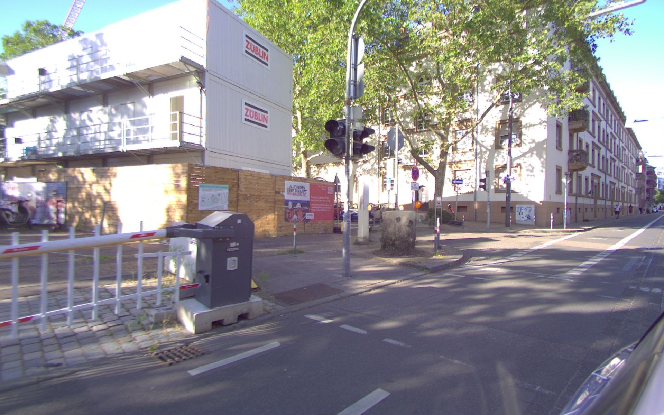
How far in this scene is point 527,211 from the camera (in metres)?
23.7

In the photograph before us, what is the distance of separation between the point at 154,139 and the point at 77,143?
3465 mm

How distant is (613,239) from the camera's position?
50.7ft

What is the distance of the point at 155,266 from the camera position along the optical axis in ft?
24.2

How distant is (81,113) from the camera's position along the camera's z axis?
16094 millimetres

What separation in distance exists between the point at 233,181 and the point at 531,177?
69.3 feet

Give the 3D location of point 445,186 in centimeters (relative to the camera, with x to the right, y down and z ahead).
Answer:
(979, -132, 2844)

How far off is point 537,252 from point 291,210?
925 centimetres

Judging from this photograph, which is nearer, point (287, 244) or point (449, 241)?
point (287, 244)

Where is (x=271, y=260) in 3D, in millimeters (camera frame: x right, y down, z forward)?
(-1393, 1372, 8596)

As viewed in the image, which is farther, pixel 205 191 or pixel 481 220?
pixel 481 220

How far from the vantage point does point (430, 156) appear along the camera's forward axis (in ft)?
96.6

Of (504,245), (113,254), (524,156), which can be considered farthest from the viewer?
(524,156)

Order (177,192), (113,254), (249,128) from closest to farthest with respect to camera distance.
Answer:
(113,254) < (177,192) < (249,128)

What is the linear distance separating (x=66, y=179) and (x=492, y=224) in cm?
2358

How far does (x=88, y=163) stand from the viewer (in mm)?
15836

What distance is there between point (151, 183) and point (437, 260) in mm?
9573

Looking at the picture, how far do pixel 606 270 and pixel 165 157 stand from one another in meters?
14.4

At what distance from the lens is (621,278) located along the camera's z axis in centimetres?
714

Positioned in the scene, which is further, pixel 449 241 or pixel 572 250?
pixel 449 241

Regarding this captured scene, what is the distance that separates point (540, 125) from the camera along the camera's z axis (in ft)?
77.3

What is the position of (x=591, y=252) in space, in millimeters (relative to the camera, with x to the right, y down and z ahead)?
(8467, 1515, 11028)

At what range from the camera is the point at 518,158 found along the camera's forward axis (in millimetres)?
24539
